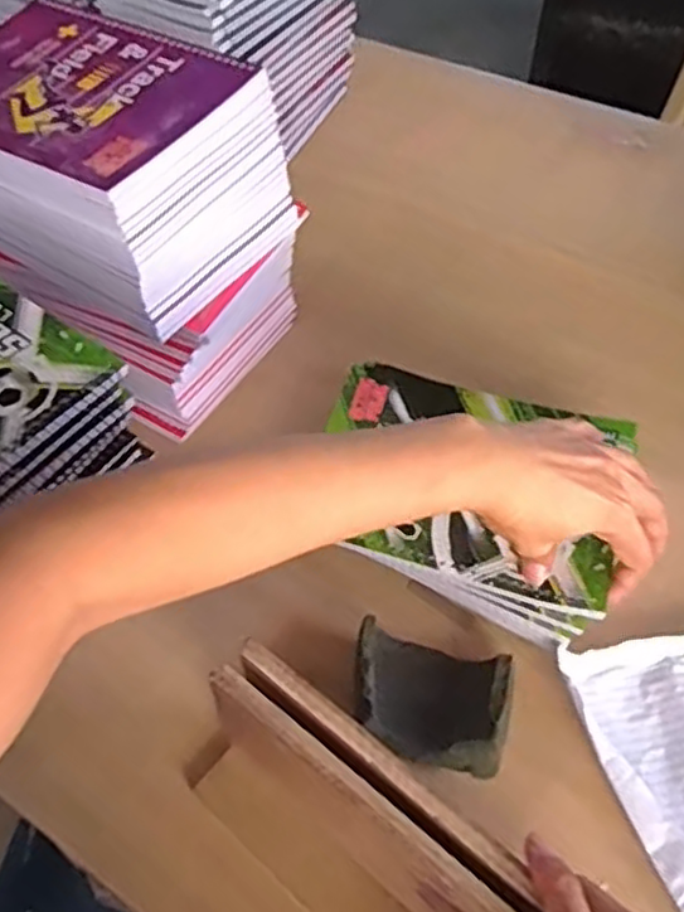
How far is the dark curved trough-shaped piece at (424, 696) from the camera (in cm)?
48.3
